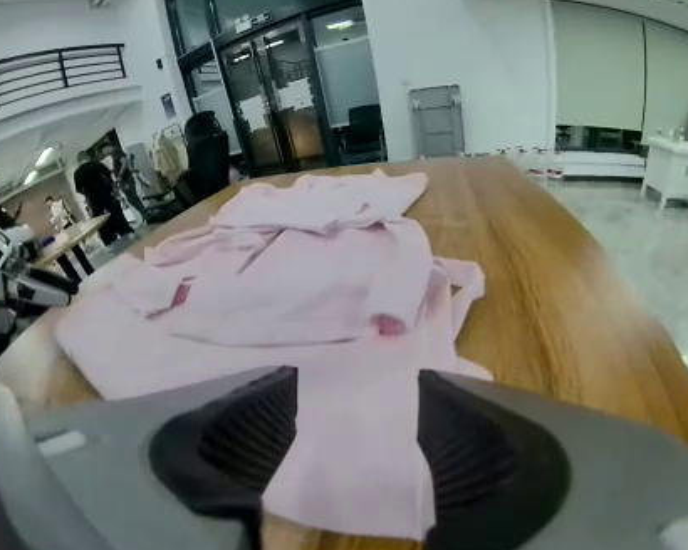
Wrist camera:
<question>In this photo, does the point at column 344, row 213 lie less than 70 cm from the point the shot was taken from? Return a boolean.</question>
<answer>true</answer>
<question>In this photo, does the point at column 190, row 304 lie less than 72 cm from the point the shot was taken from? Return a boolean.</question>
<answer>true</answer>
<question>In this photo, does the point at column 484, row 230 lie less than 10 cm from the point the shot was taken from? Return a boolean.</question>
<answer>false</answer>
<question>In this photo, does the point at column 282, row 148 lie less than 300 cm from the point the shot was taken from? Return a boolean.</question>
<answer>false</answer>
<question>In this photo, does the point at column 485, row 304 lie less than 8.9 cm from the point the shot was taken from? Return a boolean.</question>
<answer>false</answer>
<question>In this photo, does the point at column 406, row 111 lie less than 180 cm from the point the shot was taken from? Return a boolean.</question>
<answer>false</answer>
